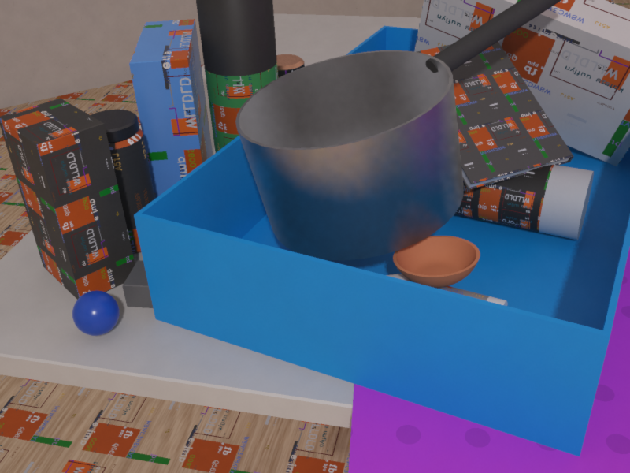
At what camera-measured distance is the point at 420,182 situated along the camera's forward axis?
59.4 centimetres

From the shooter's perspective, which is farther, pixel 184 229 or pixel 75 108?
pixel 75 108

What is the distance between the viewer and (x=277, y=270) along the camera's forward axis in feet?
1.894

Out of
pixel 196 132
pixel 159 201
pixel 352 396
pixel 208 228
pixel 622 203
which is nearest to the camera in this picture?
pixel 352 396

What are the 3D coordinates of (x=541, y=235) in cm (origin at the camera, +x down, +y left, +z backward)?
(-0.1, -25.3, -78.2)

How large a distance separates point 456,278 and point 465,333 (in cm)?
9.4

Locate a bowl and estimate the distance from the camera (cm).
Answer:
(437, 260), 66.3 cm

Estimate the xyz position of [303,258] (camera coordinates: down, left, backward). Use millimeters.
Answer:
(18, 9, -557)

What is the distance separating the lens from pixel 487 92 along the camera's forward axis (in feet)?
2.596

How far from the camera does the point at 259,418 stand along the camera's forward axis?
54.69 inches

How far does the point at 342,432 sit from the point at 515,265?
2.379 ft

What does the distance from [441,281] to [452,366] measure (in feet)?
0.289

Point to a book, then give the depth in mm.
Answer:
(500,121), 771 mm

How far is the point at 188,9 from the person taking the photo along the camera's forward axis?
3011 millimetres

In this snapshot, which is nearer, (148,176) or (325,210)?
(325,210)

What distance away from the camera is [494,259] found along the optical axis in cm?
74.6

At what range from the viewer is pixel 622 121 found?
2.779 feet

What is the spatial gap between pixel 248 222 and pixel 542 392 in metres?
0.401

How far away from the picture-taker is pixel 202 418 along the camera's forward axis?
4.582 feet
